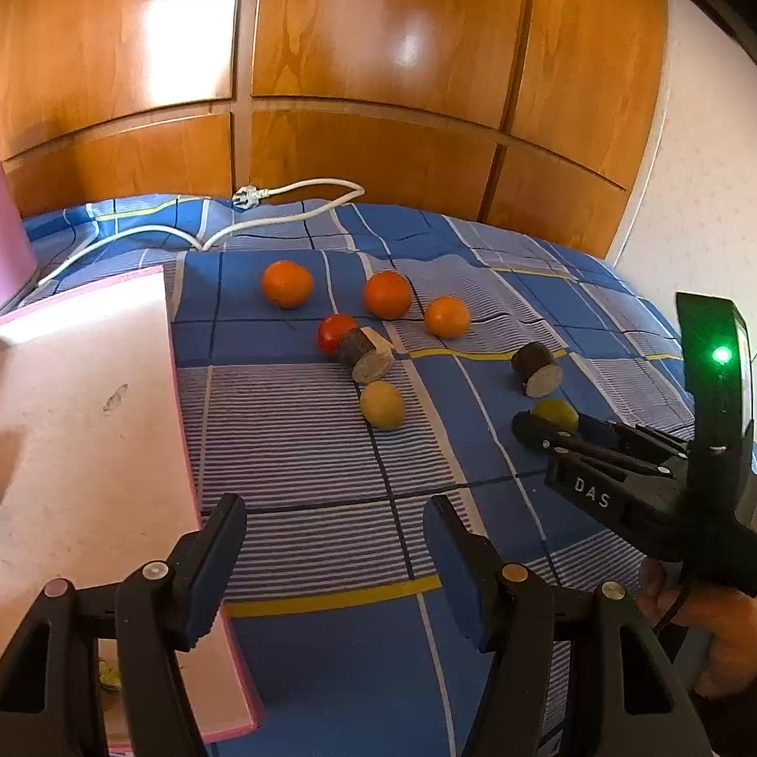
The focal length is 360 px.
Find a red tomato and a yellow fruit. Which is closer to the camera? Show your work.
Red tomato: at (335, 326), depth: about 23.1 cm
Yellow fruit: at (380, 400), depth: about 19.6 cm
Compare the depths: 19.6 < 23.1
Closer: yellow fruit
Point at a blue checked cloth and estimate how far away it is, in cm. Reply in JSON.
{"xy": [360, 663], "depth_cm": 11.8}
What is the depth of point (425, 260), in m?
0.359
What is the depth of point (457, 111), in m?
0.359
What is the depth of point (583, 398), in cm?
24.1
